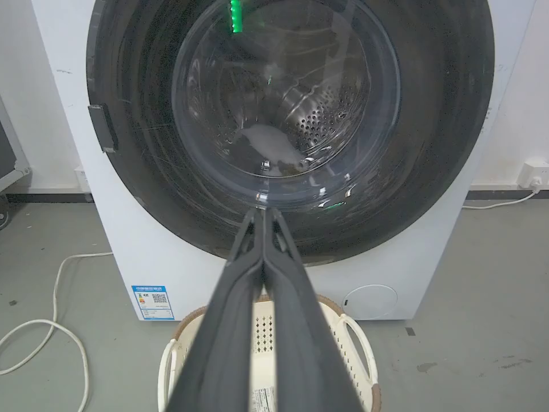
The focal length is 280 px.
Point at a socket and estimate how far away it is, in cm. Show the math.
Position in the image: (537, 169)
Edge pixels: (529, 188), (541, 161)
Apparent span = √((541 − 529)² + (188 − 161)²) = 30 px
Actual span ≈ 10.9 cm
Depth = focal length × actual span ÷ apparent span = 280 × 10.9 ÷ 30 = 101.7 cm
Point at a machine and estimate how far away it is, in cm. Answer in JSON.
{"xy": [306, 107], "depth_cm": 41.4}
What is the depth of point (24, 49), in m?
0.813
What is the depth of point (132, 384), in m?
0.522
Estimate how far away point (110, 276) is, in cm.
76.3
